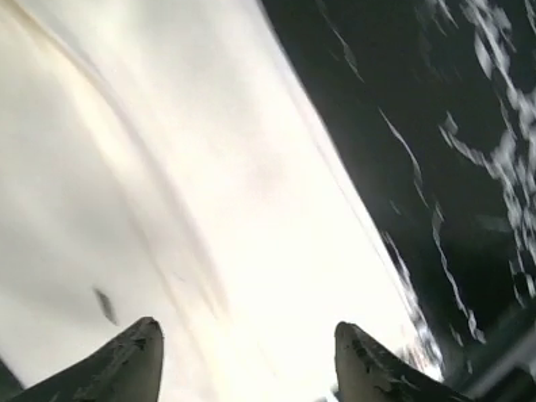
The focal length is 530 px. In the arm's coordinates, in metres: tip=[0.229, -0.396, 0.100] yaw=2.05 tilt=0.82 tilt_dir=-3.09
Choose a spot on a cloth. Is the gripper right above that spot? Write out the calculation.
Cloth: at (75, 129)
Where the gripper would land: (177, 287)
Offset right in the picture ≈ -0.039 m
Offset up in the picture ≈ 0.062 m
Picture right, in the arm's axes = (cos(yaw), sin(yaw)) = (cos(2.05), sin(2.05)) = (-0.461, 0.887)
Picture up, in the arm's axes = (-sin(yaw), cos(yaw)) = (-0.887, -0.461)
Move = offset right × picture right + offset up × picture up = -0.039 × (-0.461, 0.887) + 0.062 × (-0.887, -0.461) = (-0.037, -0.063) m
New position = tip + move = (0.229, -0.396) + (-0.037, -0.063) = (0.192, -0.459) m
Distance to move = √((-0.037)² + (-0.063)²) = 0.073 m
Lined up (within 0.02 m)? 0.073 ≥ 0.02, so no
